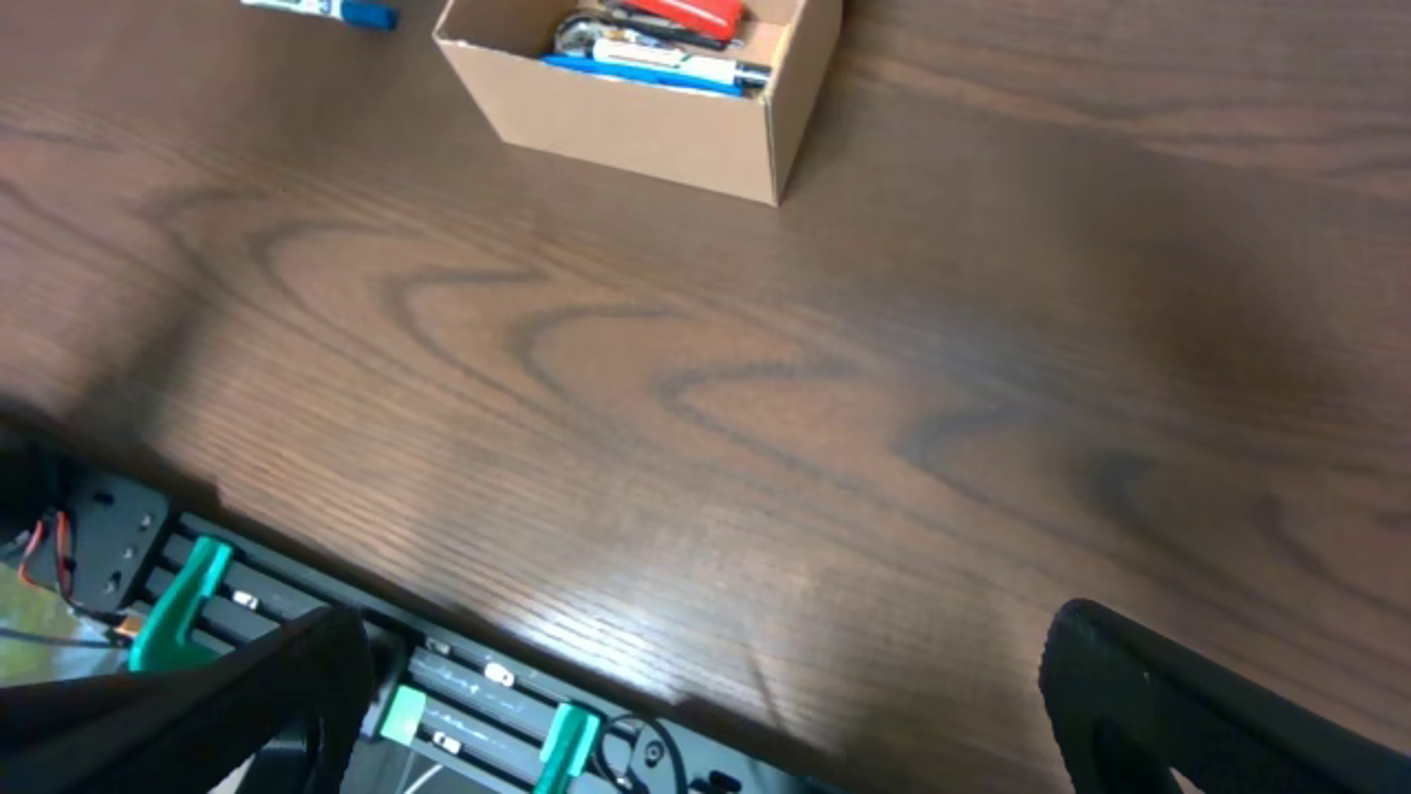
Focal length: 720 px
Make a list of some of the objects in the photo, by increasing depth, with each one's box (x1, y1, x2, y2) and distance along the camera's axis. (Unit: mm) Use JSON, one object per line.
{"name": "cardboard box", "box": [434, 0, 842, 205], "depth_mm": 381}
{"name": "white pen", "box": [591, 37, 772, 88], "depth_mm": 435}

